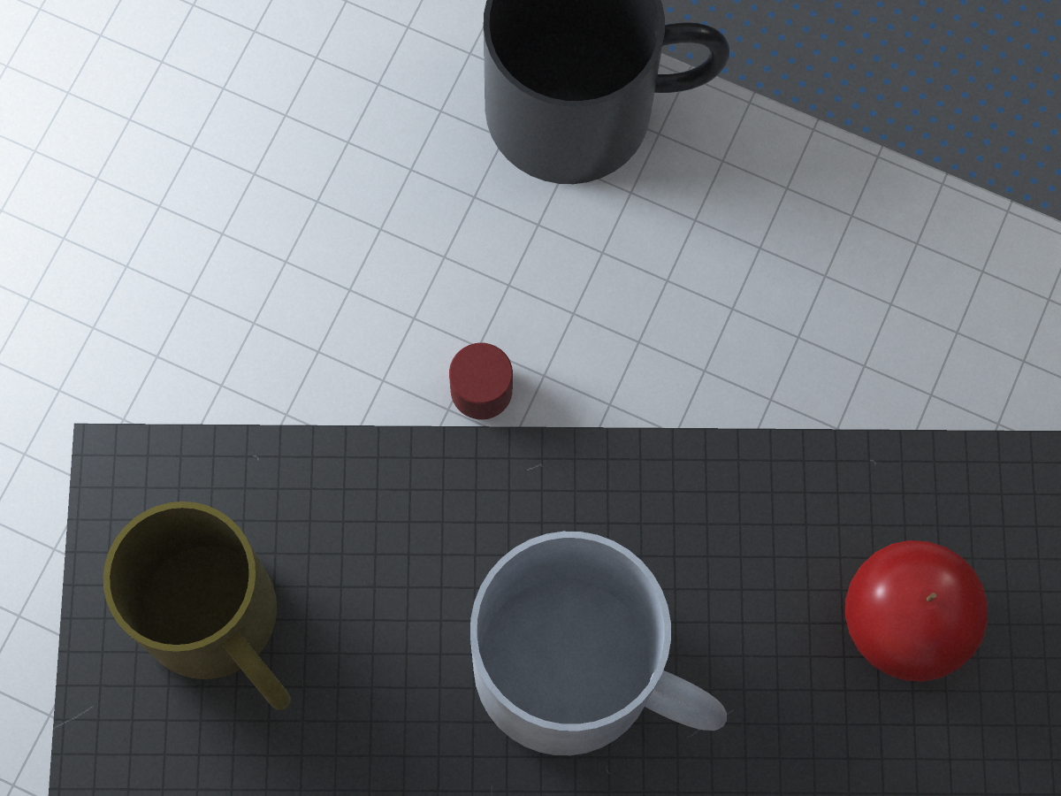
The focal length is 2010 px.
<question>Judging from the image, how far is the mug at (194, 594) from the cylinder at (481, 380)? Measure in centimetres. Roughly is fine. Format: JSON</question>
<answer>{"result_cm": 18}</answer>
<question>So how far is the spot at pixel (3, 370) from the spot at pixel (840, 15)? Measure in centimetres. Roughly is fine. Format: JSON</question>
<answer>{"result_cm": 132}</answer>
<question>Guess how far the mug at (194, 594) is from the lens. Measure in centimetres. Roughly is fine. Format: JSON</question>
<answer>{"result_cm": 100}</answer>
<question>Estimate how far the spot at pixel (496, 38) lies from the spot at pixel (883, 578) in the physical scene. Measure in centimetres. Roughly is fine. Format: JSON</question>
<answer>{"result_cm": 34}</answer>
